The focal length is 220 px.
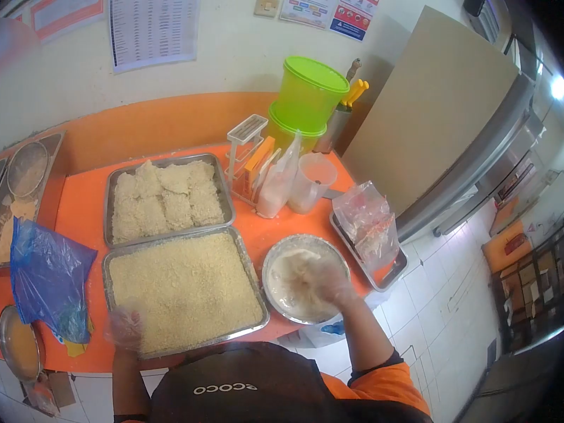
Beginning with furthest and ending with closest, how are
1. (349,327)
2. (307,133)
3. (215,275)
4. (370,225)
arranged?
(307,133) → (370,225) → (215,275) → (349,327)

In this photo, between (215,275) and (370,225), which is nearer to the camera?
(215,275)

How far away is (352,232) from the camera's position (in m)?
0.597

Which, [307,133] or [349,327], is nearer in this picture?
[349,327]

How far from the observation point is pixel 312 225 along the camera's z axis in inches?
27.52

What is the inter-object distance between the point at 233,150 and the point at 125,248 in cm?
38.4

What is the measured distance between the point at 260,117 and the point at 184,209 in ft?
1.120

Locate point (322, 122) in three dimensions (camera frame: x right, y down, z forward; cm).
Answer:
(13.8, -28.6, 65.5)

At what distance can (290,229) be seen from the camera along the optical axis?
675mm

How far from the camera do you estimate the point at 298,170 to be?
0.596 m

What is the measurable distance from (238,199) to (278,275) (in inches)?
10.07

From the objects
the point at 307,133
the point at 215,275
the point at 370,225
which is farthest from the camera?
the point at 307,133

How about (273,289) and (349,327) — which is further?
(273,289)

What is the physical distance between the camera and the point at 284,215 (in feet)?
2.250

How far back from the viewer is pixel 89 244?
1.435 feet

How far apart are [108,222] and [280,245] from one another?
48.7 centimetres

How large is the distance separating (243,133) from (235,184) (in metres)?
0.168

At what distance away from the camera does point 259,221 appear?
645 mm

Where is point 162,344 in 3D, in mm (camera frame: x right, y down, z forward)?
(-255, 300, 360)

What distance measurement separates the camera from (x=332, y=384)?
9.25 inches

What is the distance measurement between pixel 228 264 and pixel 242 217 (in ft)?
0.550

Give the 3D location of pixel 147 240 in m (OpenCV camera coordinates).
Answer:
(-0.334, 0.075, 0.466)

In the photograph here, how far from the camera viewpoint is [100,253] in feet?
1.438
